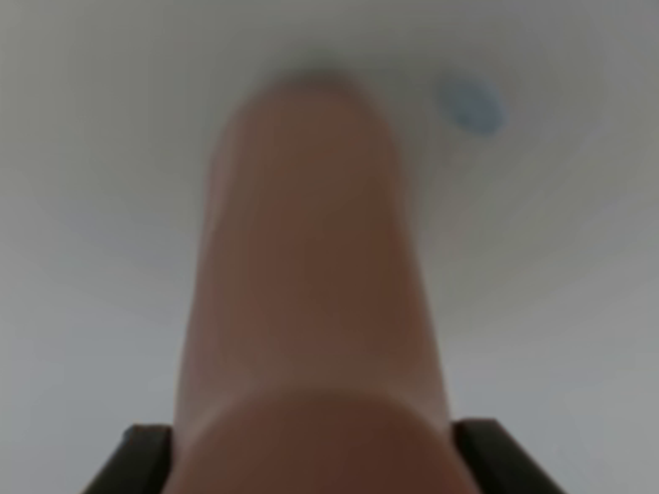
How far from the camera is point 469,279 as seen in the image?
183 millimetres

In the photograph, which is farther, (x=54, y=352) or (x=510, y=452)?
(x=54, y=352)

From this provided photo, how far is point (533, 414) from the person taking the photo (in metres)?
0.196

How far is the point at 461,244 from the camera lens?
0.590ft

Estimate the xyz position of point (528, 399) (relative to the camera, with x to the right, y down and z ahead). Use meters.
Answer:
(0.037, 0.028, 0.194)

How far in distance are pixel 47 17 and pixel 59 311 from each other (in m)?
0.054

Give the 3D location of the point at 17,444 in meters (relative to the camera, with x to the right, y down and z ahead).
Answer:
(-0.060, 0.038, 0.196)

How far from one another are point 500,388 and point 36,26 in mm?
105

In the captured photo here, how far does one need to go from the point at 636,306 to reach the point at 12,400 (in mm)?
116

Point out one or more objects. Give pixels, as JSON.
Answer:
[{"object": "pink bottle", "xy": [316, 304]}]

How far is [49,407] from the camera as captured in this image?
0.633 ft

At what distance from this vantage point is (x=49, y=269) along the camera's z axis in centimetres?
18.0

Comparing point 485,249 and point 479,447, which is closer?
point 479,447

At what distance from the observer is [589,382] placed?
19.3 centimetres

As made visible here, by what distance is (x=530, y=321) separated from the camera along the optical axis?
187mm

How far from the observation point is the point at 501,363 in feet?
0.627

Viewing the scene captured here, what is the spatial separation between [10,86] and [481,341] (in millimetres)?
94
